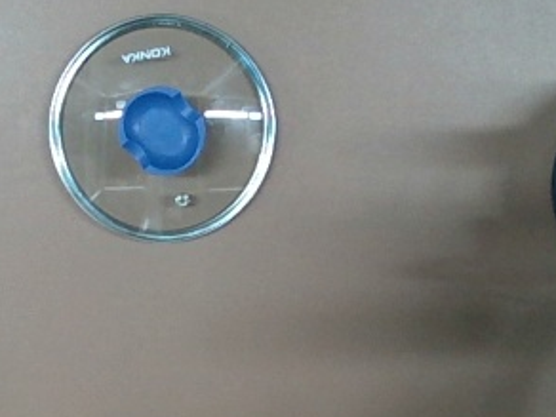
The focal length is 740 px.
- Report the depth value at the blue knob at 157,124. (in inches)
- 20.5 inches.
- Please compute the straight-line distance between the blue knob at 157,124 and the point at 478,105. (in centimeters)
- 25.8 centimeters.
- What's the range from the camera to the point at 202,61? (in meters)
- 0.573 meters.
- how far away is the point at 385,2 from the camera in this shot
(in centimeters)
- 58.9 centimeters.
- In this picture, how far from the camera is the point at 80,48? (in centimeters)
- 55.5 centimeters.
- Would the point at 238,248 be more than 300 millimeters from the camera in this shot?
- Yes.
